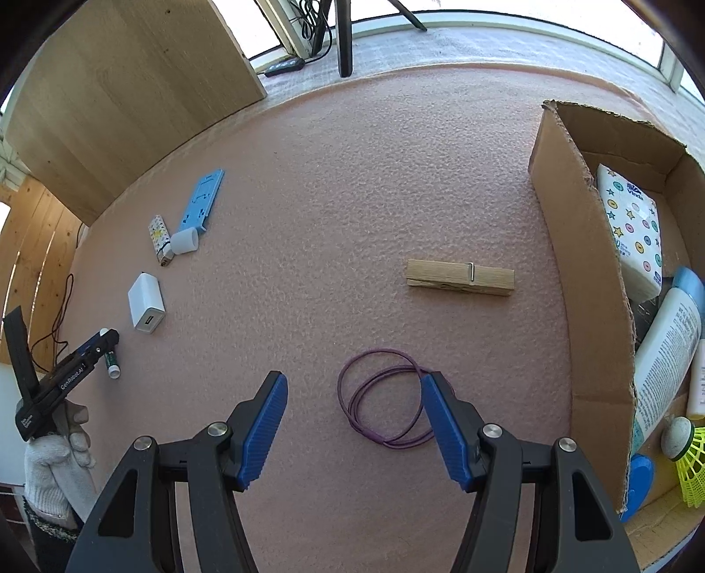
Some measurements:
### Test: the wooden clothespin width greater than 40 mm? Format: JSON
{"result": false}

### Tell me how far it is between the white charger near (148, 311) and the wooden clothespin near (468, 277). In millimeters, please. Format: JSON
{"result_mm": 249}

### Farther one, the white charger or the wooden clothespin? Format: JSON
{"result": "white charger"}

